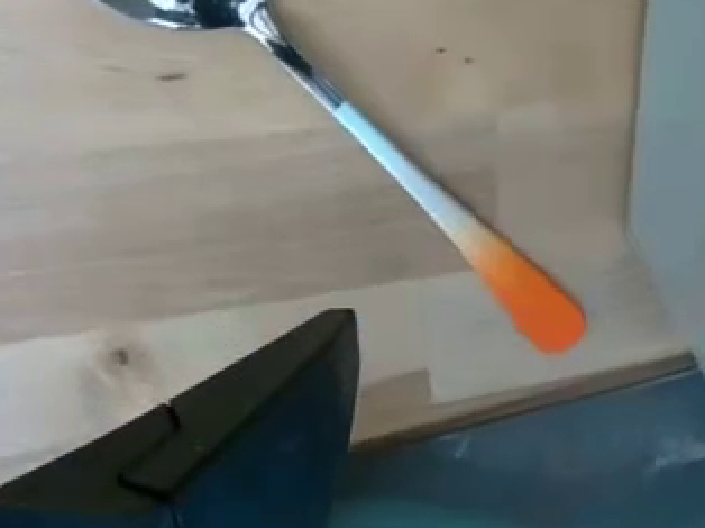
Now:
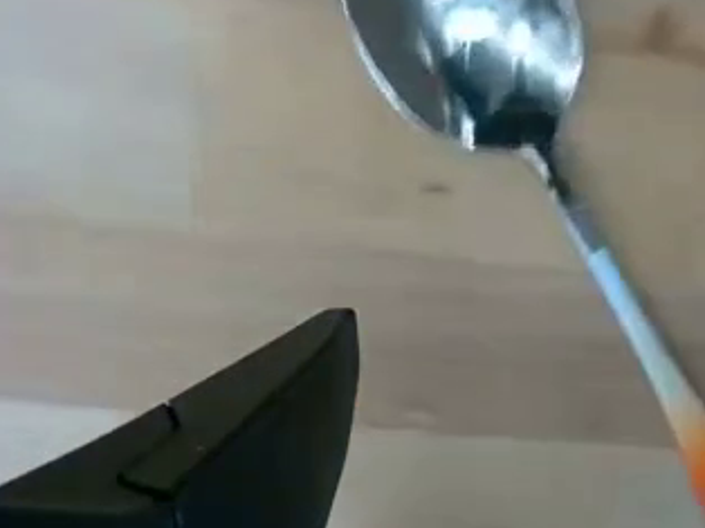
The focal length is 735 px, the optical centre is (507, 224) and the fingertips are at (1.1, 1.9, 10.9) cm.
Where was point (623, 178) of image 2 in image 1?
[344, 30]
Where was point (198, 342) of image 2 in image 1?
out of view
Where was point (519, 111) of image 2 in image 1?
out of view
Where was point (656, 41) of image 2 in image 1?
out of view
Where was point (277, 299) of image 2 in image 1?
[50, 213]
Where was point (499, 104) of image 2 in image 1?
out of view
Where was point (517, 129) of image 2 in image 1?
[227, 2]
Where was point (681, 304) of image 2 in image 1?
[435, 137]
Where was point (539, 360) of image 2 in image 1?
[321, 217]
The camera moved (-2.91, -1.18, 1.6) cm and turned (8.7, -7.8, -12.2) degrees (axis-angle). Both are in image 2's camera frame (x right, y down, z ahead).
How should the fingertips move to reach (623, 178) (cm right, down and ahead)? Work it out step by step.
In image 1: (344, 30)
Lens distortion: small
Corrected for the turn = (344, 30) rotated by (-8.7, 7.8, 12.2) degrees = (480, 129)
Disparity in x = 480 − 623 = -143 px
Pixels from centre = 480 − 507 = -27 px
Depth = (focal length × move right − pixels from centre × move ahead) ÷ disparity = (735 × (-2.91) − (-27) × 1.6) ÷ (-143) = (-2138.85 − (-43.2)) ÷ (-143) = -2095.65 ÷ (-143) = 14.7 cm
Right of the camera = (x − centre x) × depth ÷ focal length = (623 − 507) × 14.7 ÷ 735 = 2.3 cm
Down from the camera = (y − centre y) × depth ÷ focal length = (178 − 224) × 14.7 ÷ 735 = -0.9 cm
From the fingertips = (right, down, depth) − fingertips = (2.3, -0.9, 14.7) − (1.1, 1.9, 10.9) = (1.2, -2.8, 3.8) cm
Would the fingertips close on that exact spot? no
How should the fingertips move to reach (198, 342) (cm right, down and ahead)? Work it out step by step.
In image 1: out of view, so can't triangulate
Depth by eye ≈ 15.4 cm
Right of the camera = (x − centre x) × depth ÷ focal length = (198 − 507) × 15.4 ÷ 735 = -6.5 cm
Down from the camera = (y − centre y) × depth ÷ focal length = (342 − 224) × 15.4 ÷ 735 = 2.5 cm
From the fingertips = (right, down, depth) − fingertips = (-6.5, 2.5, 15.4) − (1.1, 1.9, 10.9) = (-7.6, 0.6, 4.5) cm
Would the fingertips close on that exact spot? no
